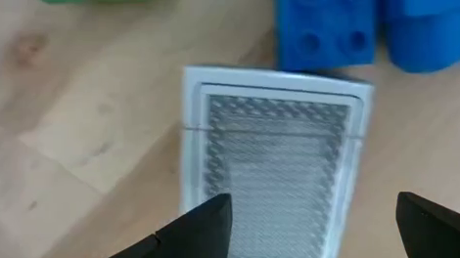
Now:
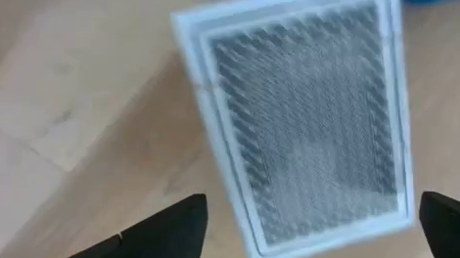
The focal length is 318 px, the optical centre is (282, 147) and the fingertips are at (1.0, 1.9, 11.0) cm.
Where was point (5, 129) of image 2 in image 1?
[51, 158]
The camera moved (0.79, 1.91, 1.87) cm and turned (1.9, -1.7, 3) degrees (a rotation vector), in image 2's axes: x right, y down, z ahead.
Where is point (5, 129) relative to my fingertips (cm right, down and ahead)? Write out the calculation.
Match in image 1: (51, 158)
Lens distortion: small
Corrected for the turn = (51, 158) rotated by (-1.9, 1.7, -3) degrees = (66, 180)
Parallax in x = 66 - 5 = 61 px
Pixels from centre = 66 - 282 = -216 px
Depth = (focal length × move right - pixels from centre × move ahead) / parallax = (318 × 0.79 - (-216) × 1.87) / 61 = (251.22 - (-403.92)) / 61 = 655.14 / 61 = 10.7 cm
Right of the camera ≈ -9.5 cm
Down from the camera ≈ -0.6 cm
From the fingertips = (right, down, depth) - fingertips = (-9.5, -0.6, 10.7) - (1.0, 1.9, 11.0) = (-10.5, -2.5, -0.3) cm
Between the fingers? no
